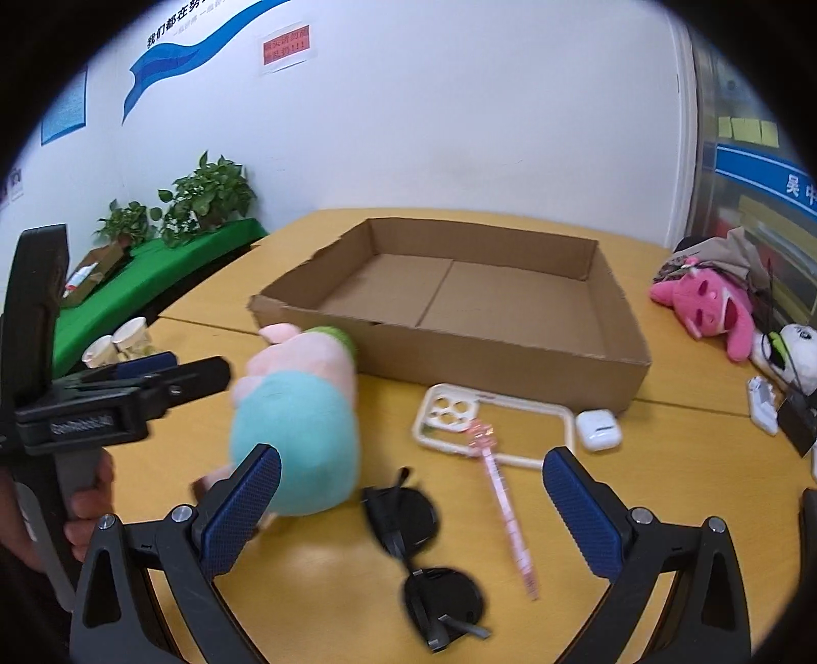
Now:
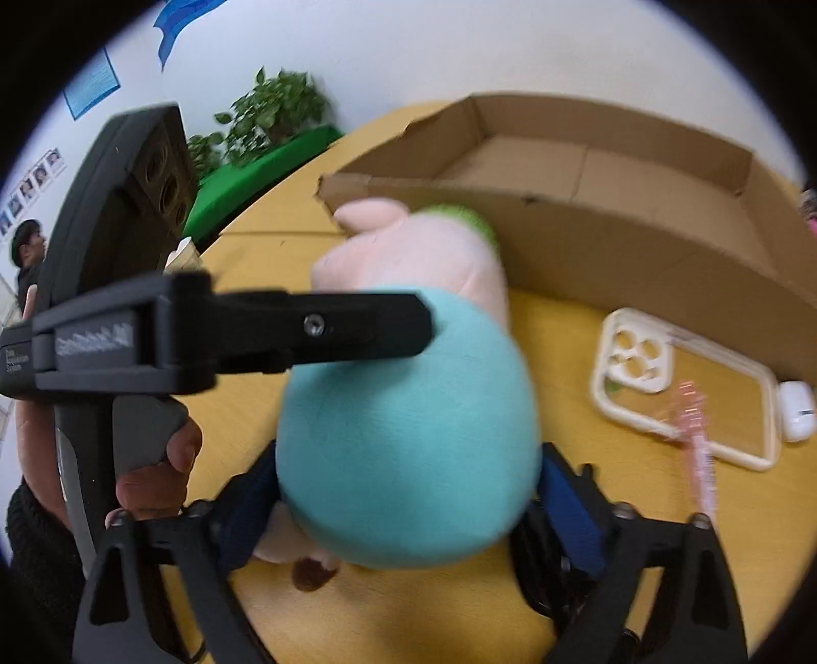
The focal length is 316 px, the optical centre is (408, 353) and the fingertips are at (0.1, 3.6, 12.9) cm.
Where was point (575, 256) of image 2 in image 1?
[403, 354]
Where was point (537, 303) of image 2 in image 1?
[385, 384]
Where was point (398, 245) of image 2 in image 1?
[289, 351]
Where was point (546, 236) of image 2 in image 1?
[383, 343]
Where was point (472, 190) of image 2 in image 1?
[341, 317]
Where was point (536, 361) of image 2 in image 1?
[377, 417]
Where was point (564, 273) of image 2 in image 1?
[401, 365]
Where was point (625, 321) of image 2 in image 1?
[444, 391]
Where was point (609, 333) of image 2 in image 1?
[430, 399]
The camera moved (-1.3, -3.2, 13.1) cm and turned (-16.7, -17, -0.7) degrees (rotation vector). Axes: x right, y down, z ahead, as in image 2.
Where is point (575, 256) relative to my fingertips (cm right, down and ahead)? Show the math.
In image 1: (403, 354)
Lens distortion: too large to triangulate
Depth by eye ≈ 16.2 cm
Right of the camera ≈ 9.9 cm
Down from the camera ≈ -5.8 cm
Offset = (right, down, depth) − fingertips = (9.9, -5.8, 16.2) − (0.1, 3.6, 12.9) = (9.8, -9.4, 3.3) cm
Is that point where the fingertips would close? no
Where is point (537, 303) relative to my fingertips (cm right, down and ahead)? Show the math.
In image 1: (385, 384)
Lens distortion: too large to triangulate
Depth by eye ≈ 20.9 cm
Right of the camera ≈ 9.1 cm
Down from the camera ≈ -3.6 cm
Offset = (right, down, depth) − fingertips = (9.1, -3.6, 20.9) − (0.1, 3.6, 12.9) = (9.0, -7.2, 8.0) cm
Is that point where the fingertips would close? no
